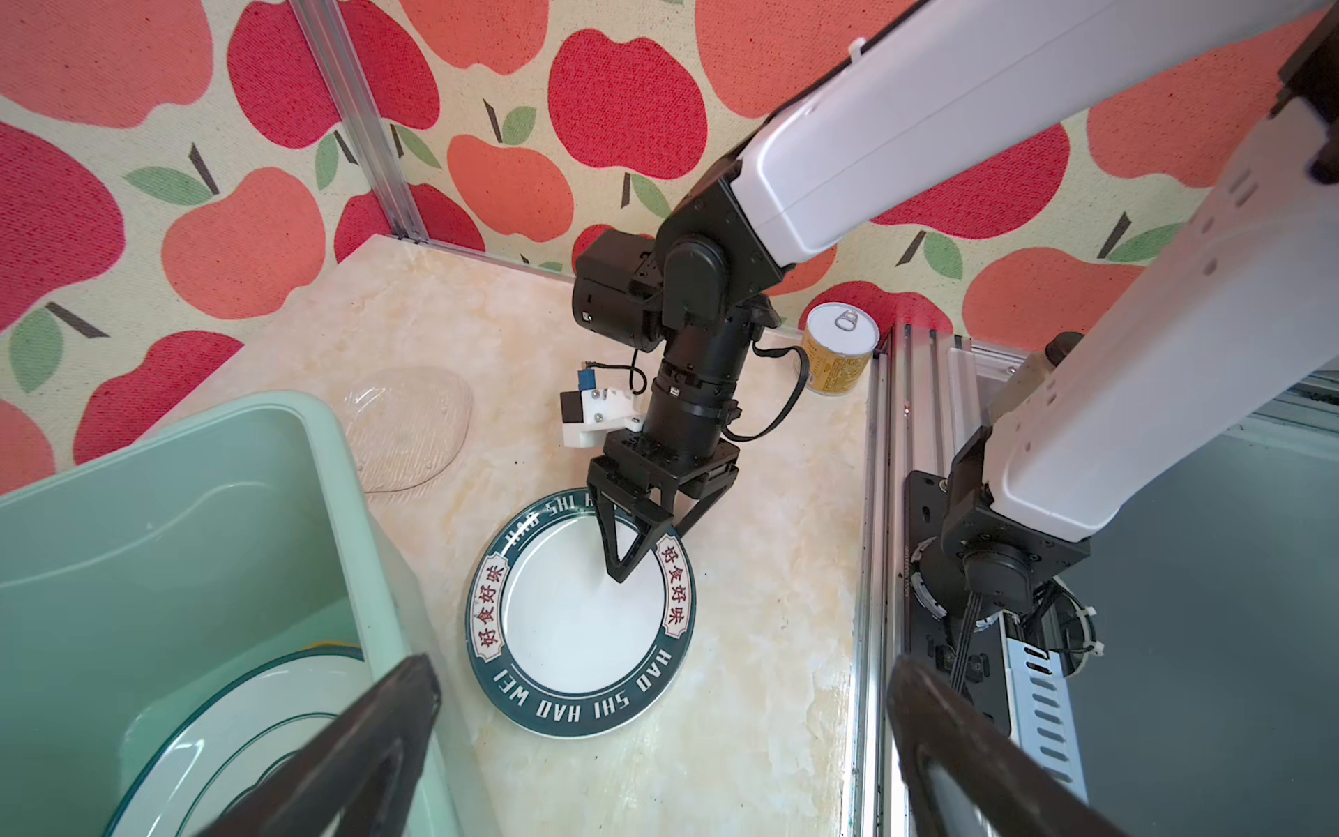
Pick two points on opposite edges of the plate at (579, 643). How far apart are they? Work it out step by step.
Physical size ~ 18.0 cm
Edge pixels: (476, 569), (678, 668)
Size in pixels = sqrt((678 - 476)**2 + (668 - 569)**2) = 225 px
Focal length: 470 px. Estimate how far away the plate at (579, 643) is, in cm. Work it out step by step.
Depth = focal length * physical size / size in pixels = 470 * 18.0 / 225 = 37.6 cm
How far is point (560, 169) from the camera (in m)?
0.593
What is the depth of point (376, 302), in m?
0.599
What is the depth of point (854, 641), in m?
0.374
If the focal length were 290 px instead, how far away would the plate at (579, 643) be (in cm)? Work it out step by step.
Depth = focal length * physical size / size in pixels = 290 * 18.0 / 225 = 23.2 cm
